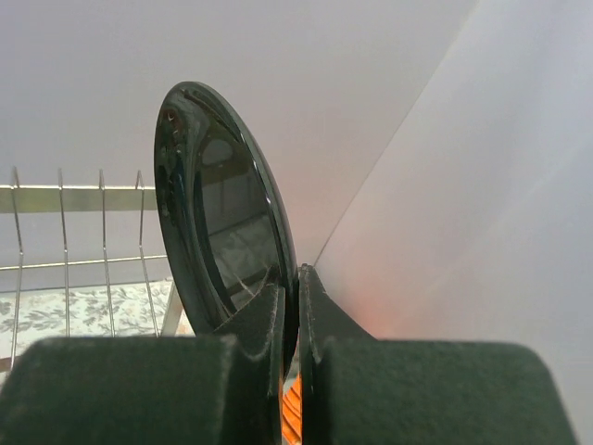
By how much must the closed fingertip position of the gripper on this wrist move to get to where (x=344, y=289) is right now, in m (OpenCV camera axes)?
(0.099, 0.111, 0.605)

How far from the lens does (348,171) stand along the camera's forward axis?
66.7 cm

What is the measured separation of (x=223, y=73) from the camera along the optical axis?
1.505 ft

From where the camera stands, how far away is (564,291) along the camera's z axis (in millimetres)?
396

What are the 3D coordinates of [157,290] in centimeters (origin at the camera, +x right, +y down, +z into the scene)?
(-26.0, 12.0, 67.9)

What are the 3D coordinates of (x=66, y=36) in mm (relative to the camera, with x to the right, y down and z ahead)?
(-241, -198, 375)

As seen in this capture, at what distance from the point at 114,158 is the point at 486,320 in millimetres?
545

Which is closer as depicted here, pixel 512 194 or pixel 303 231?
pixel 512 194

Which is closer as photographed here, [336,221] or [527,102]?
[527,102]

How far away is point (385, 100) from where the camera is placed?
57.0cm

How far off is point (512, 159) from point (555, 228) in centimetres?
9.7

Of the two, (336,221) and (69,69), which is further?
(336,221)

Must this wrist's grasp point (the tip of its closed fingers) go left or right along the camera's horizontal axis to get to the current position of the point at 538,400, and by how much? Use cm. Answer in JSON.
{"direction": "right", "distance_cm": 2.2}

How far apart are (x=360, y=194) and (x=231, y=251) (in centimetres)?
55.3

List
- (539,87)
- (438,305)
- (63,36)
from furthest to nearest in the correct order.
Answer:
(438,305) → (539,87) → (63,36)

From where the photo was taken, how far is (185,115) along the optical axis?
0.18m

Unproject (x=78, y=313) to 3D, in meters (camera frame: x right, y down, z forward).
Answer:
(-0.360, 0.144, 0.594)

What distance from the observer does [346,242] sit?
2.468 feet

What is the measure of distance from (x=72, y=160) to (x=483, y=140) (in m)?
0.54

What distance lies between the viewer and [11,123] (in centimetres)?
41.7

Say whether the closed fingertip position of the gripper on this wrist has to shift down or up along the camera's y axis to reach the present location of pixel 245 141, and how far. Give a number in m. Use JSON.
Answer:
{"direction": "up", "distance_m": 0.050}

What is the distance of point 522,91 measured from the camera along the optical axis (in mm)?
435

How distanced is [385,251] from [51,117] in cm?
52.9

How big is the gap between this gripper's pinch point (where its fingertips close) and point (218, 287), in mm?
66

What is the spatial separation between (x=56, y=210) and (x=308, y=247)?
0.55 meters

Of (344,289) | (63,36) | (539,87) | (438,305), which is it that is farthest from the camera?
(344,289)

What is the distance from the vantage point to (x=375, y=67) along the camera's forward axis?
51.8cm
